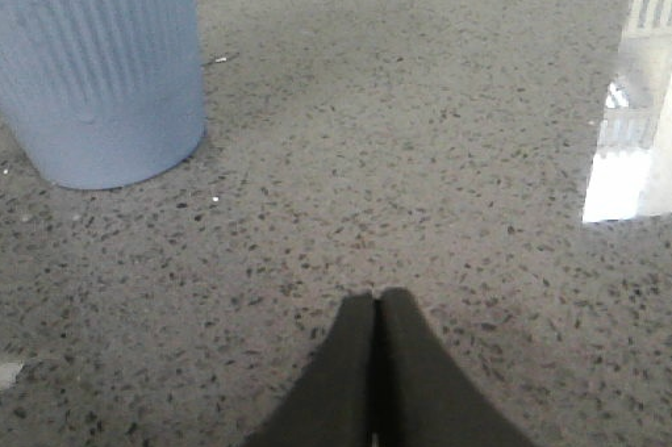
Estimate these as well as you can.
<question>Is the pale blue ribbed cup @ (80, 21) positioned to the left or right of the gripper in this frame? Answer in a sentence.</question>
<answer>From the hand's current position, the pale blue ribbed cup @ (80, 21) is to the left.</answer>
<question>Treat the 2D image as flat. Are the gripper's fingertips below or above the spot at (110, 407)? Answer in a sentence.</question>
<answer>In the 2D image, the gripper's fingertips are above the spot at (110, 407).</answer>
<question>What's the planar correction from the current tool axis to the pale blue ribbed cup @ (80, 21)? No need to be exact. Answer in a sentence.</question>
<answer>To center the pale blue ribbed cup @ (80, 21) on the tool axis, the gripper moves 0.08 m to the left and 0.05 m up.</answer>
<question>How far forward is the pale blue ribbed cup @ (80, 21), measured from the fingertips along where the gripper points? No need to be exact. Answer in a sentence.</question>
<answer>Along the tool axis, the pale blue ribbed cup @ (80, 21) sits beyond the tool tip by 0.07 m.</answer>
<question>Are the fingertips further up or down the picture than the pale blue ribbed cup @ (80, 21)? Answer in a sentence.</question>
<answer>The fingertips are further down in the picture.</answer>
